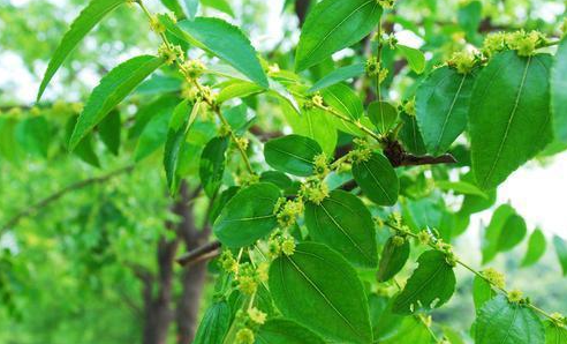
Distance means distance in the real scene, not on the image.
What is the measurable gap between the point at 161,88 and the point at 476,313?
2.81 ft

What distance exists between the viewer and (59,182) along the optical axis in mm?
9784

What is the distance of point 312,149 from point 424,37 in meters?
1.17

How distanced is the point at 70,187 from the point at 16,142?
1.41 m

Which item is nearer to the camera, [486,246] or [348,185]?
[348,185]

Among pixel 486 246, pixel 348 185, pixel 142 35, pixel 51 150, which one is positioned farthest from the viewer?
pixel 142 35

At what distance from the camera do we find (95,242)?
3.83 meters

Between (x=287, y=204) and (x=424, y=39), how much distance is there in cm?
118

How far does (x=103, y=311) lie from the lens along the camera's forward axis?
54.0 feet

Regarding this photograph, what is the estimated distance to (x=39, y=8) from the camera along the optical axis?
10.0 metres

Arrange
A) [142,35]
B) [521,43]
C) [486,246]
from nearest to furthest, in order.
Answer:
[521,43] < [486,246] < [142,35]

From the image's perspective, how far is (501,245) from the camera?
149 cm

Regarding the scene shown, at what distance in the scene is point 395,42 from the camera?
0.81 meters

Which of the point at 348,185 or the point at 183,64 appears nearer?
the point at 183,64

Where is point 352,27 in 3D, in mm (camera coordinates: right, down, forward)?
(89, -188, 756)

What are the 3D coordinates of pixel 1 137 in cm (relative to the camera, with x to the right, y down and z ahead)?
(-86, -10, 174)

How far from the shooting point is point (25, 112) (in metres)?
1.75

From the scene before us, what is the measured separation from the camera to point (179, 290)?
34.4 feet

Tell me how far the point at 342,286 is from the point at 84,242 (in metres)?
3.57

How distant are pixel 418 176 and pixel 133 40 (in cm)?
1075

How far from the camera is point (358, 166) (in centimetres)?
80

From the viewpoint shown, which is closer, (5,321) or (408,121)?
(408,121)

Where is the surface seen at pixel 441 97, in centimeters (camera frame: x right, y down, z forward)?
(19, -9, 70)
